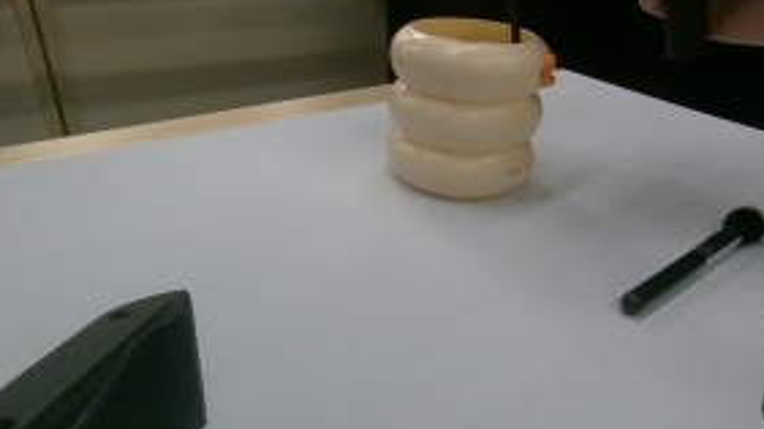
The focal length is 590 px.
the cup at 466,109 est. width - 9.8 centimetres
